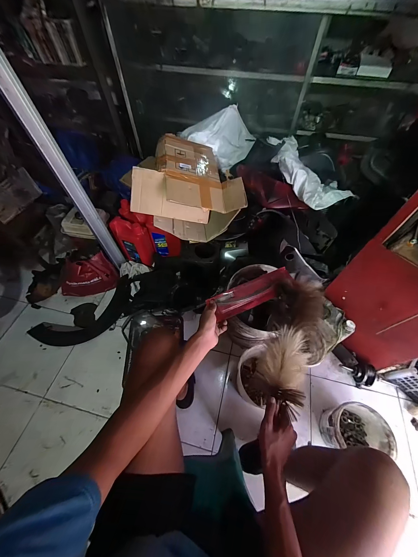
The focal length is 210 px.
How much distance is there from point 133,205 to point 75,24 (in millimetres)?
1157

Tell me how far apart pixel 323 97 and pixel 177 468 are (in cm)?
203.9

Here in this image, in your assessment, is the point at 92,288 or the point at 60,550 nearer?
the point at 60,550

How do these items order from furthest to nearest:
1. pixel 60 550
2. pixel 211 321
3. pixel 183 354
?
pixel 211 321 > pixel 183 354 > pixel 60 550

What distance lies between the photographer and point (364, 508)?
398 mm

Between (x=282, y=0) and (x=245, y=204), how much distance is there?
0.888 m

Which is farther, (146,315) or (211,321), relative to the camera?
(146,315)

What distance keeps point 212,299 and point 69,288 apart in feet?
3.423

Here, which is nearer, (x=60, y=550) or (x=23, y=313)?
(x=60, y=550)

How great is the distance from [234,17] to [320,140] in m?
0.795

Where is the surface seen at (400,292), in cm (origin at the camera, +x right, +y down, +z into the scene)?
(69.3, 5.1, 75.9)

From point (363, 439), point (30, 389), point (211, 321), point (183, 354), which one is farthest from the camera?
point (30, 389)

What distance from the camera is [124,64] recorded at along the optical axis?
116.8cm

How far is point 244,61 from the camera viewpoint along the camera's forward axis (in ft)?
3.590

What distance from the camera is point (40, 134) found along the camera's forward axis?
0.848m

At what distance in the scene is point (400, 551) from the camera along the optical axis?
30.41 inches

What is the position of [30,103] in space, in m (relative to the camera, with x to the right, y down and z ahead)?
(-0.690, -0.678, 0.808)

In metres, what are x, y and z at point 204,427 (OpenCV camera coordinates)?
(-0.019, 0.674, 0.944)

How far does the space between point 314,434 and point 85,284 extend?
1.395 metres

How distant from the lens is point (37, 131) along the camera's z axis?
0.828m

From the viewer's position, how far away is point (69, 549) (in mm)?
215

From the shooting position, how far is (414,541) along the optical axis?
30.89 inches

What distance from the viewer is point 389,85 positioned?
108.1 cm
